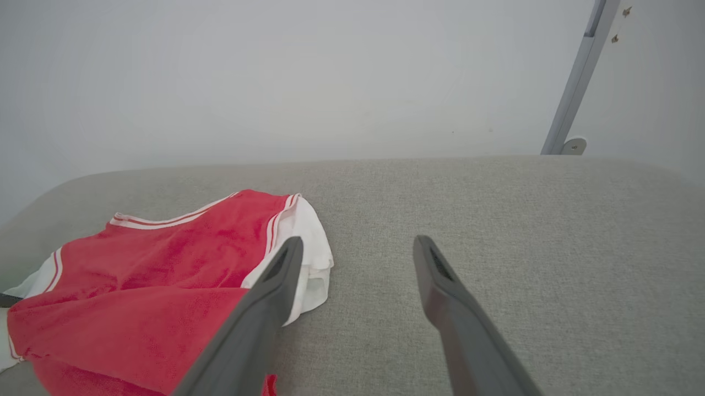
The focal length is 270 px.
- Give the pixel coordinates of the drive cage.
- The camera can't see the drive cage from here.
- For my depth test, please say which of the point at [365, 283] and the point at [237, 223] is the farther object.
- The point at [237, 223] is more distant.
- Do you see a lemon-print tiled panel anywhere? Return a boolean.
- False
